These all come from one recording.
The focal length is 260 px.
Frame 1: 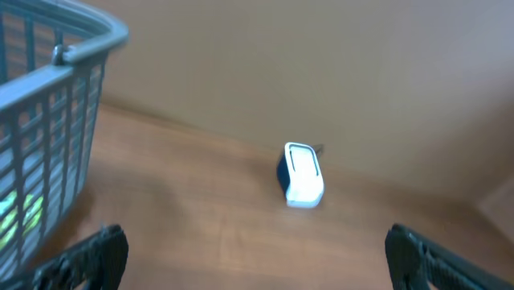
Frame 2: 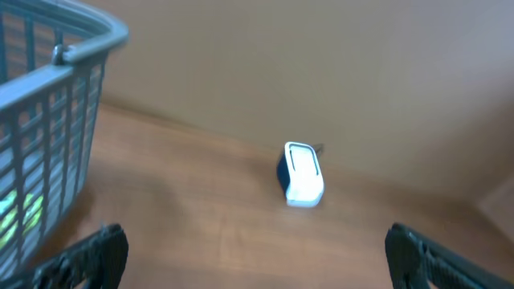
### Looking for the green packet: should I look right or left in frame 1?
left

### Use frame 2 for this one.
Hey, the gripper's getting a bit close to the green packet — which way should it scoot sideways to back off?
right

